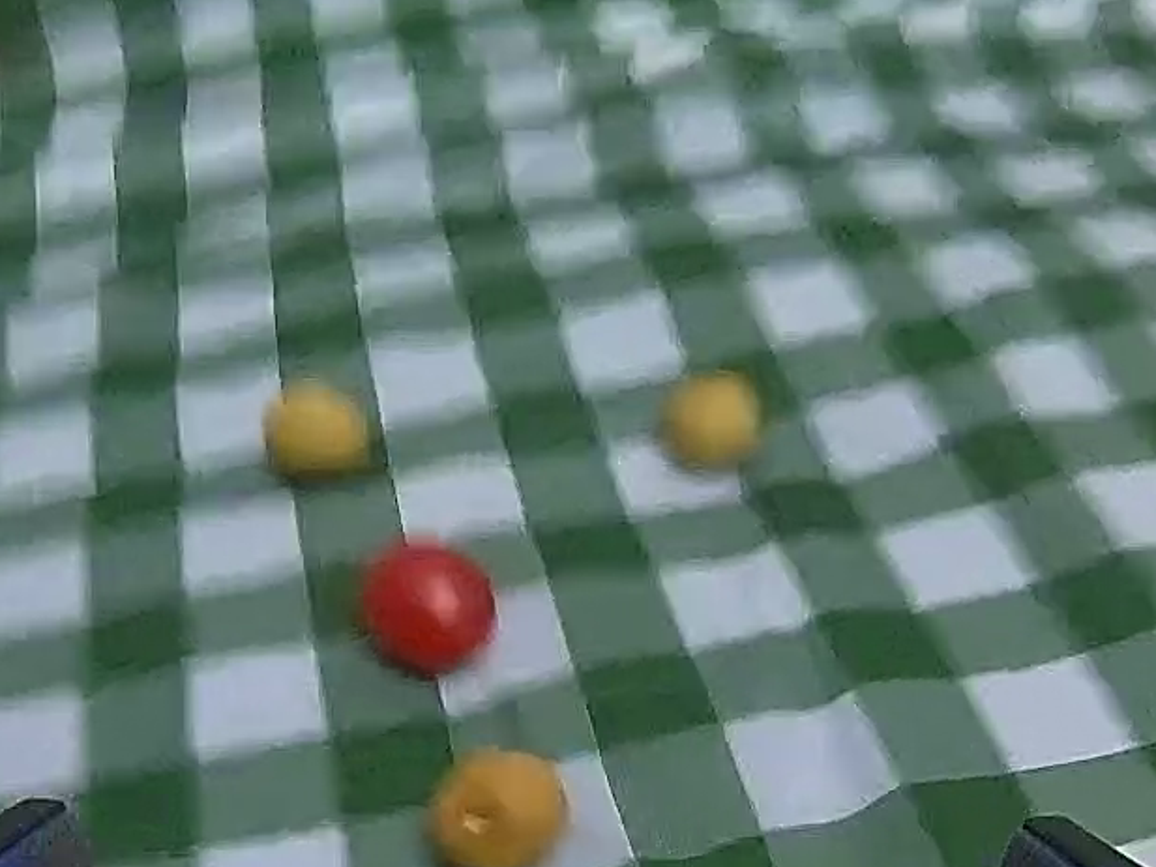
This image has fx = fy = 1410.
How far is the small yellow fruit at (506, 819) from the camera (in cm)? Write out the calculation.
Real size: about 2.6 cm
Endpoints: (438, 785), (555, 844)
Apparent size = sqrt((555 - 438)^2 + (844 - 785)^2) = 131 px
Depth = focal length * real size / apparent size = 1410 * 2.6 / 131 = 28.0 cm
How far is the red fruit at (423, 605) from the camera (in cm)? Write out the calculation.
Real size: about 3.2 cm
Endpoints: (376, 558), (473, 654)
Apparent size = sqrt((473 - 376)^2 + (654 - 558)^2) = 136 px
Depth = focal length * real size / apparent size = 1410 * 3.2 / 136 = 33.2 cm
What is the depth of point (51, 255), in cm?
48.9
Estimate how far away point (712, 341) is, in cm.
41.9
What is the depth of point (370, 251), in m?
0.47
